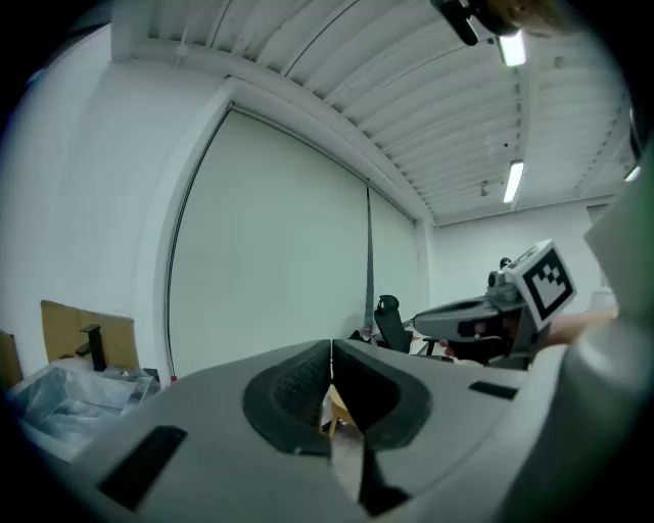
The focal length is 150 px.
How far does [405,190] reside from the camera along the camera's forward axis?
7.223 ft

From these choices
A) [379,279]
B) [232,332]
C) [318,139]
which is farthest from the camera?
[379,279]

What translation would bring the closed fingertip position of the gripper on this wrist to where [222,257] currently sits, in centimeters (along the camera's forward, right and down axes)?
(67.8, -61.8, -6.8)

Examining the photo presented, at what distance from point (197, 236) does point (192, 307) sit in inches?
15.38

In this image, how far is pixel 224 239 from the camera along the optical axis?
0.80 meters

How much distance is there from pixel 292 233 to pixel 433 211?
346.9 centimetres

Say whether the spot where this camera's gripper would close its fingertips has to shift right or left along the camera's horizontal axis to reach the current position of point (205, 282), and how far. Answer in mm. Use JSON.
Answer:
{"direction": "left", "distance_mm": 675}

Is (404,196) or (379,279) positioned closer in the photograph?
(379,279)

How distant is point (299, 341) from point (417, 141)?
244.7 cm

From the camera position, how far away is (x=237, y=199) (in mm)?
873

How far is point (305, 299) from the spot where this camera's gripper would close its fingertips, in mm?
1080

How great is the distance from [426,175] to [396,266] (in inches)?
60.13

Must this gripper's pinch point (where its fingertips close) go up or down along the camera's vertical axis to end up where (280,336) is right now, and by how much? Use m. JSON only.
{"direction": "down", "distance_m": 0.471}

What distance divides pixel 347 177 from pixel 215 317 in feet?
6.10

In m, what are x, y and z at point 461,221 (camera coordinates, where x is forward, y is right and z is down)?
(2.841, 3.090, -0.914)

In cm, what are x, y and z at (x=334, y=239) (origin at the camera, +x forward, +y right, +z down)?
(142.9, 6.5, -19.8)

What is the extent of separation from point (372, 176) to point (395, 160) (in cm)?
46.2

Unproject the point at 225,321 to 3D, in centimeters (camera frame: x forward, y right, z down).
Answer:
(74.8, -58.3, 34.7)

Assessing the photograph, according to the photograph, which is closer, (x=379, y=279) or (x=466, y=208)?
(x=379, y=279)

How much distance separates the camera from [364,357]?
0.08 metres

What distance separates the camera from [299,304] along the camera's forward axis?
1.11 metres

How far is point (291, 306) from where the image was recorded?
105.9 cm

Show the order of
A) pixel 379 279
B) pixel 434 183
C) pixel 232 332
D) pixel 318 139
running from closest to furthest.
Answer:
1. pixel 232 332
2. pixel 318 139
3. pixel 379 279
4. pixel 434 183

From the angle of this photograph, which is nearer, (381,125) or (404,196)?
(381,125)

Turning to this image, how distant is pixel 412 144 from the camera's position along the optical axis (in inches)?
58.45

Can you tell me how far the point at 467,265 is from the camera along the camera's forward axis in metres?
2.58

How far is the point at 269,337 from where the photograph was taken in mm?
915
